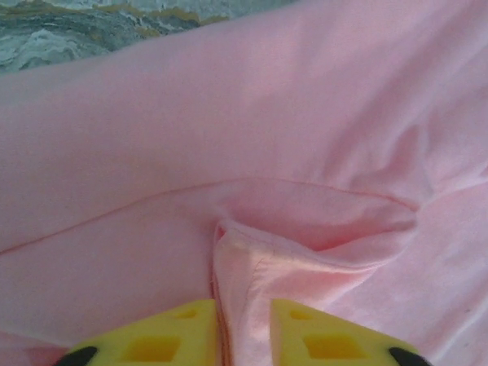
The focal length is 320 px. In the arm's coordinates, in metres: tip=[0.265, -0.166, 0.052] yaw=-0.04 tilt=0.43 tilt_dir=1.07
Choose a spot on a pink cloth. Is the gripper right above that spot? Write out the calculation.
Pink cloth: pixel (297, 152)
Spot straight below the gripper: (229, 288)
Gap right in the image ≈ 0.028 m
Gap up in the image ≈ 0.050 m
Image right, in the arm's axes = (cos(yaw), sin(yaw)) = (cos(-0.04), sin(-0.04)) = (0.999, -0.040)
Image up, in the arm's axes = (-sin(yaw), cos(yaw)) = (0.040, 0.999)
Move = gap right · image right + gap up · image up = 0.028 · (0.999, -0.040) + 0.050 · (0.040, 0.999) = (0.030, 0.049) m
Goal = tip + move = (0.265, -0.166) + (0.030, 0.049) = (0.295, -0.117) m
Length of the move = √(0.030² + 0.049²) = 0.057 m
Lined up (within 0.02 m)? 0.057 ≥ 0.02, so no
